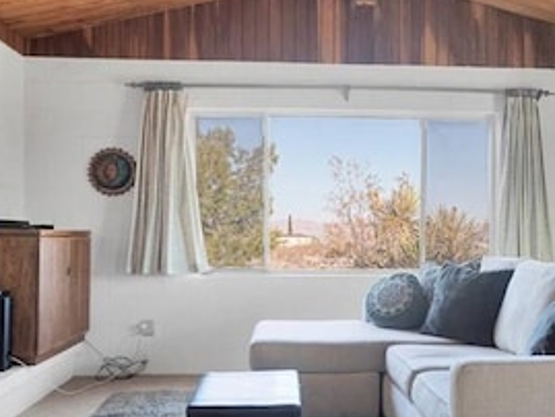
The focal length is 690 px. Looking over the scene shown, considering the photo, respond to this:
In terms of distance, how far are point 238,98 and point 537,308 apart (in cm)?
278

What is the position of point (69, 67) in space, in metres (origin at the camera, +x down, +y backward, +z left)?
(-0.99, -5.01, 1.45)

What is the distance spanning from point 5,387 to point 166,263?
5.03 feet

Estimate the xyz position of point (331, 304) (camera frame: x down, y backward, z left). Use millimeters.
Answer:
(689, -4886, -394)

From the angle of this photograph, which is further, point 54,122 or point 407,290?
point 54,122

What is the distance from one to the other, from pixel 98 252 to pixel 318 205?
1601 millimetres

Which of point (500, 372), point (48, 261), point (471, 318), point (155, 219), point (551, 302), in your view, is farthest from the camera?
point (155, 219)

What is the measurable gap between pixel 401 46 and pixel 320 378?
2.65m

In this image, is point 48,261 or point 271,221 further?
point 271,221

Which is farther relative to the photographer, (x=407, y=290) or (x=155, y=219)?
(x=155, y=219)

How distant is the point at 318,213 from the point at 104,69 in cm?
183

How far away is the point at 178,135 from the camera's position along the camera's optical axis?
4.89 metres

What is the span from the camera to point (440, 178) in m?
5.05

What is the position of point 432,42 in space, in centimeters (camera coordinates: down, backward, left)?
(-121, -499, -114)

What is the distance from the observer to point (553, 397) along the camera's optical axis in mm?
2044

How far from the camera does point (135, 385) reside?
15.1 feet

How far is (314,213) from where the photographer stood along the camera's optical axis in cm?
503

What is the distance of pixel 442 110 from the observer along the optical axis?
4.98 metres

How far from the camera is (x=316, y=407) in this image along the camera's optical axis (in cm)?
343

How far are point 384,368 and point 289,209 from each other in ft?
6.13

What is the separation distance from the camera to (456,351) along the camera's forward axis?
123 inches

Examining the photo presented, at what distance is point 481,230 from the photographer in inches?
198

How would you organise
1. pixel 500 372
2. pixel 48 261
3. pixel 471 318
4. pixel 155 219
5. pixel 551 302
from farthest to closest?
pixel 155 219
pixel 48 261
pixel 471 318
pixel 551 302
pixel 500 372
